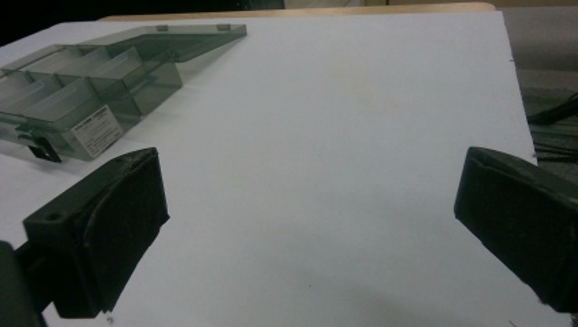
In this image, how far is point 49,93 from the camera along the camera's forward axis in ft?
0.935

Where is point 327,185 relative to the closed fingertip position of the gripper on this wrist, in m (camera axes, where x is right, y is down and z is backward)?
(0.015, 0.007, -0.070)

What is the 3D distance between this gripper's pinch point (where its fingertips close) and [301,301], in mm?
60

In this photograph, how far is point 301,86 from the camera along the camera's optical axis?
0.276 m

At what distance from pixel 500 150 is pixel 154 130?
263 mm

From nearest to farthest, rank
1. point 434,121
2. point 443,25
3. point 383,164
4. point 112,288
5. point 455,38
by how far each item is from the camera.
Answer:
point 112,288 → point 383,164 → point 434,121 → point 455,38 → point 443,25

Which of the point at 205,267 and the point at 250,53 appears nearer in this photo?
the point at 205,267

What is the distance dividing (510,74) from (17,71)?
18.45 inches

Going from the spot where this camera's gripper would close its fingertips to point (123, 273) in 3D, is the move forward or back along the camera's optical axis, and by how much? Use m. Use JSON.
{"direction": "back", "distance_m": 0.044}

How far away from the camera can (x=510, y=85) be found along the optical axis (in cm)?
22.2

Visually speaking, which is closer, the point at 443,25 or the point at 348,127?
the point at 348,127

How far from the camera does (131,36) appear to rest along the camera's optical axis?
1.522 feet

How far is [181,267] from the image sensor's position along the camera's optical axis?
0.157 meters

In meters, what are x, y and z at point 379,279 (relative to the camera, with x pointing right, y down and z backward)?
(0.042, 0.053, -0.135)

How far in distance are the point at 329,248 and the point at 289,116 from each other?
0.409 ft

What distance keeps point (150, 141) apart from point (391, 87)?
0.208m

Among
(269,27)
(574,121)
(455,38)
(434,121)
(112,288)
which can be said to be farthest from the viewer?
(574,121)

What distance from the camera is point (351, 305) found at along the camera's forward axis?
0.129m

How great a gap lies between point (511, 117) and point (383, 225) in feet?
0.412

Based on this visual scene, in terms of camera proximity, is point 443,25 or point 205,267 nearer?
point 205,267

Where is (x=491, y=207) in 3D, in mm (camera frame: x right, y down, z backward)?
(53, 12, -78)

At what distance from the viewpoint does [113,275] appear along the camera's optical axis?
0.214 feet

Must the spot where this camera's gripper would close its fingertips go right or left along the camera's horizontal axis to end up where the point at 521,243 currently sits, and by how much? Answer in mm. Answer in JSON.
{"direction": "right", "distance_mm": 47}

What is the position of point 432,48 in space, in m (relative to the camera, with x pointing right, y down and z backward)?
(0.138, -0.110, -0.282)

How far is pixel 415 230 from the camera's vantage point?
0.150m

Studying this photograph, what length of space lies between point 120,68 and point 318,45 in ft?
0.691

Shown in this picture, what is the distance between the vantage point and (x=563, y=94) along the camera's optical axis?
1.038 m
